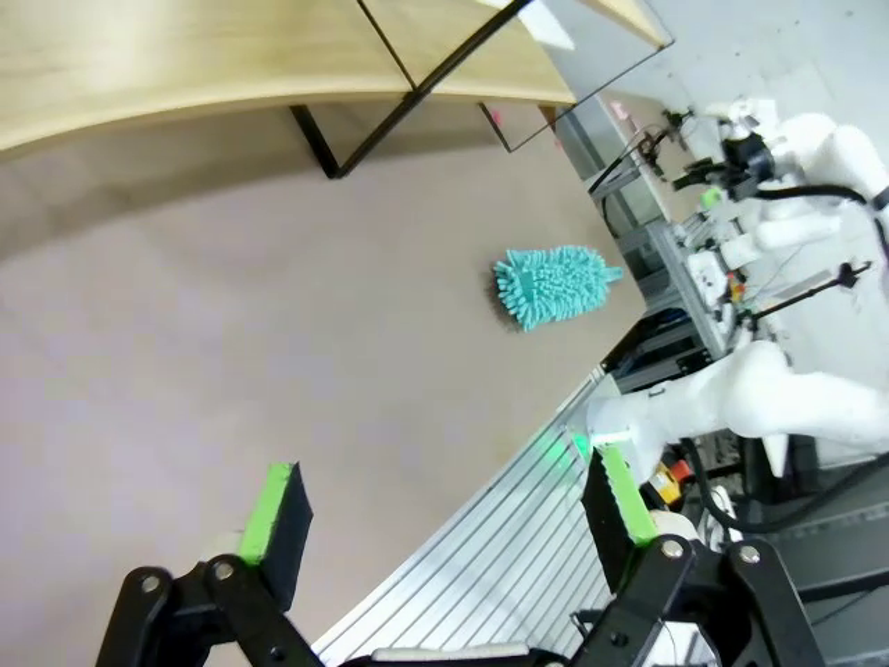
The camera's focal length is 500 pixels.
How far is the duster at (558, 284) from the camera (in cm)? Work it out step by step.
True span ≈ 11.2 cm
Opposite edges: (555, 248), (561, 320)
Span in pixels = √((561 - 555)² + (320 - 248)²) = 72 px
Depth = focal length × true span / span in pixels = 500 × 11.2 / 72 = 77.8 cm
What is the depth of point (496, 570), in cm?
72.1
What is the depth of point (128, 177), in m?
0.395
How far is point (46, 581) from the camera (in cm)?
25.4
